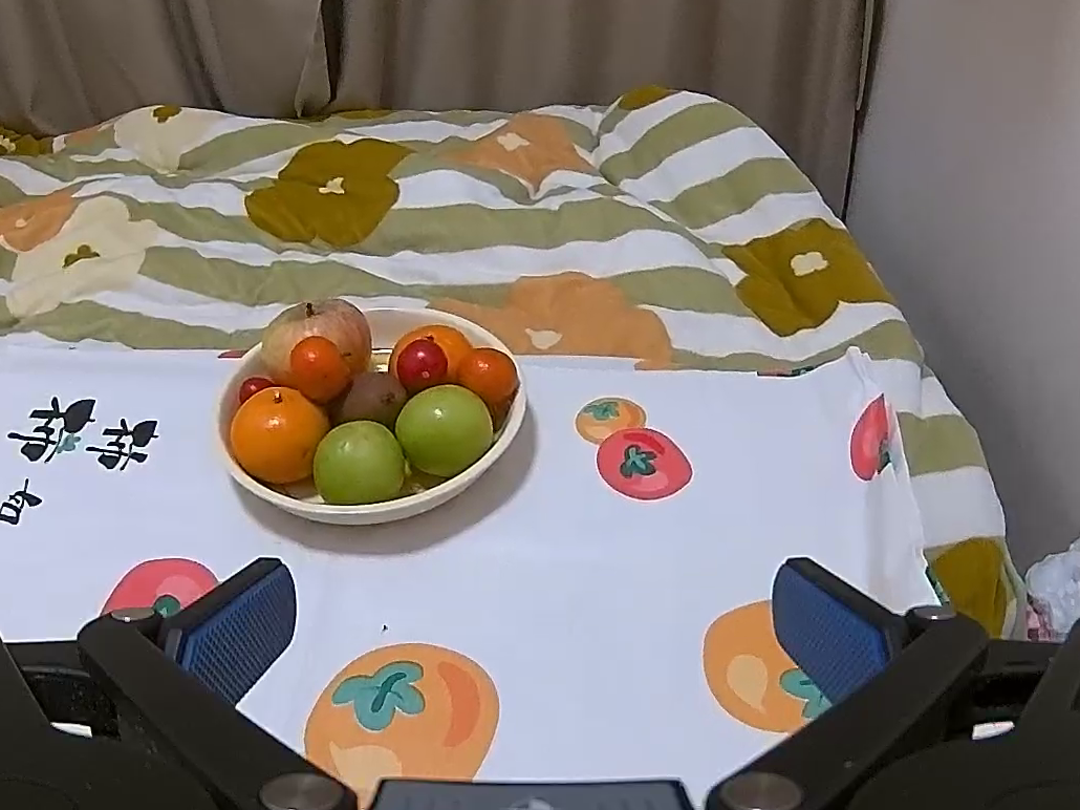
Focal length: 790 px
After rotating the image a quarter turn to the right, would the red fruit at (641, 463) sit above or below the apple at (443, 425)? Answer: below
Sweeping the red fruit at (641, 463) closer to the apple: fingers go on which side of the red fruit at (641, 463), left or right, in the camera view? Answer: right
